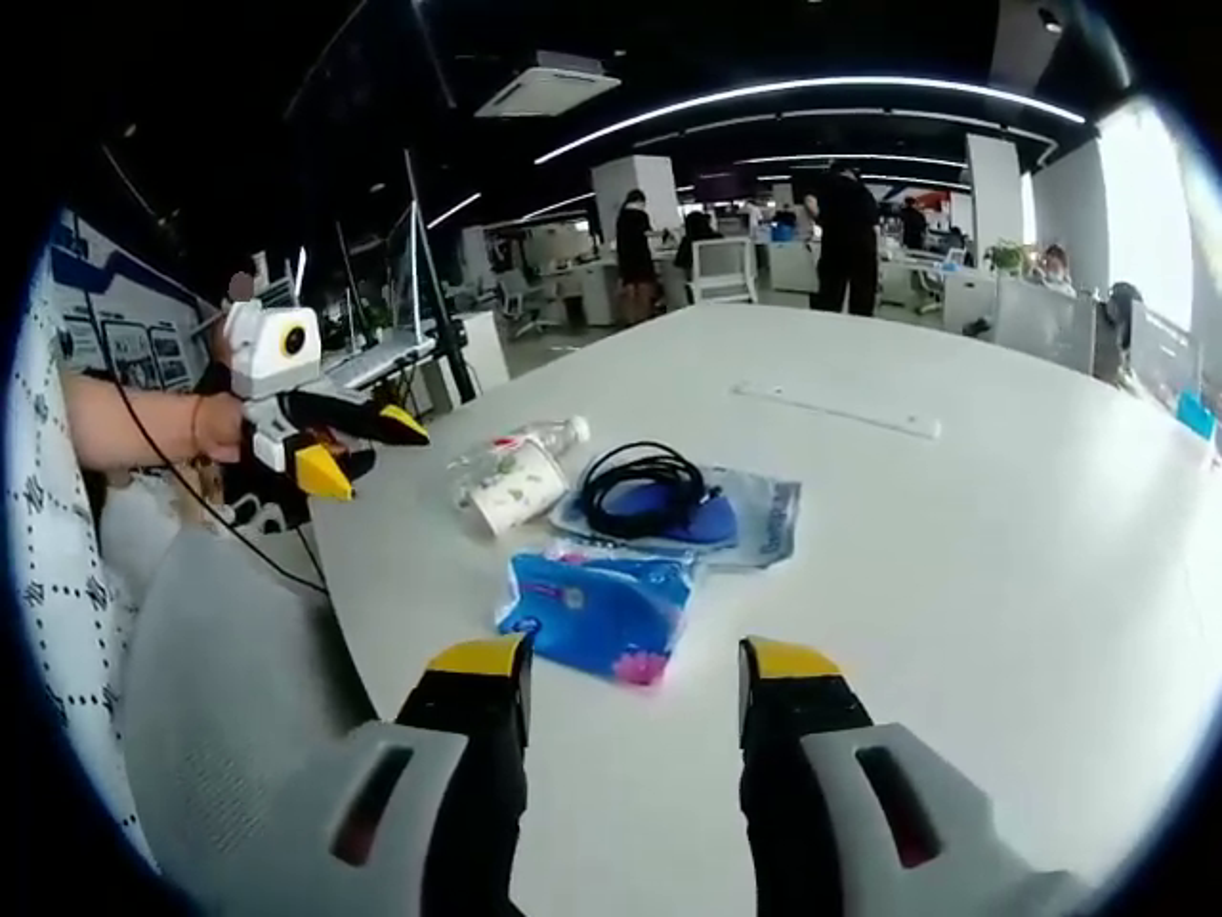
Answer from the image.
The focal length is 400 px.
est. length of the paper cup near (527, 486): 0.08 m
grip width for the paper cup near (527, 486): 0.05 m
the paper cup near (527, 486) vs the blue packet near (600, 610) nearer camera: the blue packet
